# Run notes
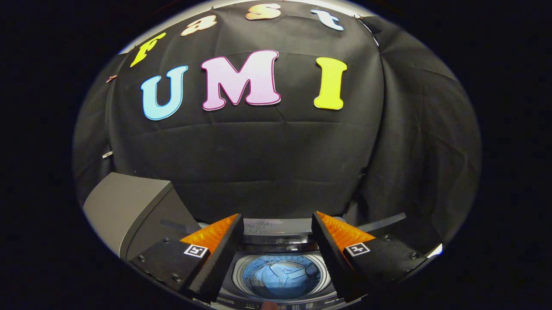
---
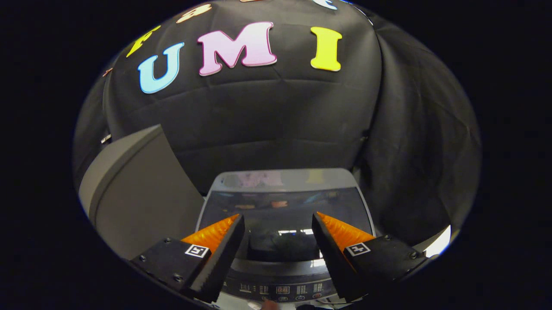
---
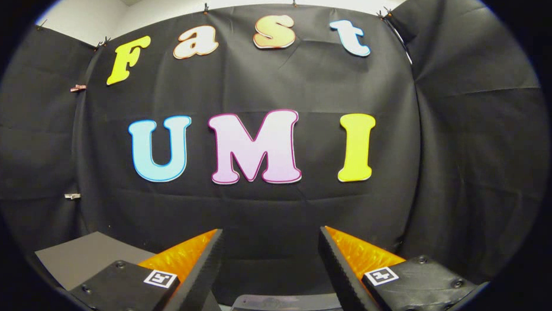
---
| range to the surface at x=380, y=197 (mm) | 676 |
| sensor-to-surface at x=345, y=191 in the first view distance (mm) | 699 |
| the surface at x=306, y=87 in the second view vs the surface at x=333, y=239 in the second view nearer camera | surface at x=333, y=239 in the second view |
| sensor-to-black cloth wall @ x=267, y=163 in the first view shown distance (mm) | 600 |
